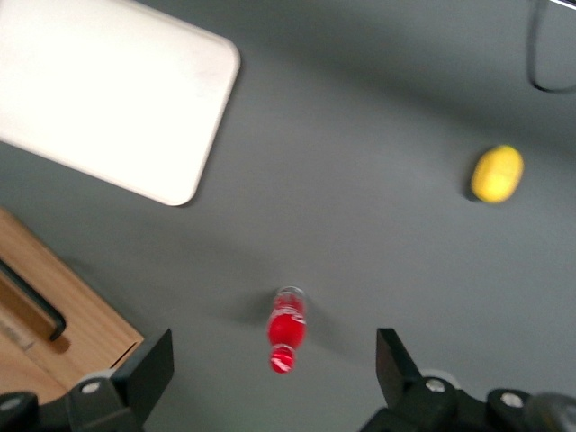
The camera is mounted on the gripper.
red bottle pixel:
(286,329)
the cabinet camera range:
48.2 cm.
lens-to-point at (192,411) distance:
63.3 cm.
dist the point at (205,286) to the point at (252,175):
20.6 cm.
